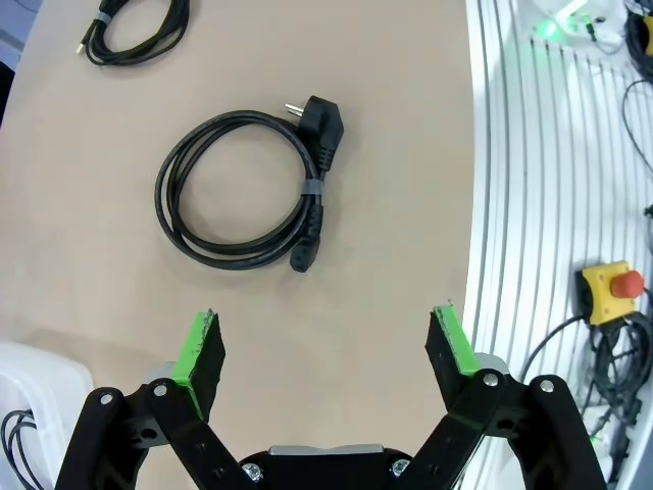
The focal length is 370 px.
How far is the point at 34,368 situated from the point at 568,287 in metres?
0.680

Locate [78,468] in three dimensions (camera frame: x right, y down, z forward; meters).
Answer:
(-0.060, 0.053, 0.064)

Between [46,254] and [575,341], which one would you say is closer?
[46,254]

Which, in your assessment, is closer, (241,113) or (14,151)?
(241,113)

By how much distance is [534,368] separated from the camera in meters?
0.467

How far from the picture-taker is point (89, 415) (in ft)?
0.268

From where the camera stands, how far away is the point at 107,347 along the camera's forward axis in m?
0.341

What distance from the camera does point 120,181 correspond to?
340 millimetres

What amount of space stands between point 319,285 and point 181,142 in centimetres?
18.8

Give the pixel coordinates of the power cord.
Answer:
(308, 204)

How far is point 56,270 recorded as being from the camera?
34.3 centimetres

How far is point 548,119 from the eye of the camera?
0.467 metres

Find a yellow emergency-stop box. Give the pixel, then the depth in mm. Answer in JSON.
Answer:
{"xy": [612, 287], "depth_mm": 397}

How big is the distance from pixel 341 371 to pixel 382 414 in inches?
2.41

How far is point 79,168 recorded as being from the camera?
0.342m

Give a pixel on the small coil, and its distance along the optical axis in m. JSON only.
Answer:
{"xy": [113, 56], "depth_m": 0.323}

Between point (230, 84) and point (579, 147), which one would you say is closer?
point (230, 84)

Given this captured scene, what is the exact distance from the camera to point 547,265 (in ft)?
1.537

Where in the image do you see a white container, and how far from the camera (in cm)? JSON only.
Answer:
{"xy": [26, 392], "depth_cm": 22.7}

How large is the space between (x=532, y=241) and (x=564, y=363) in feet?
0.659

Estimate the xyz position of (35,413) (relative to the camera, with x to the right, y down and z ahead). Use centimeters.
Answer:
(-24.9, 14.0, 22.5)
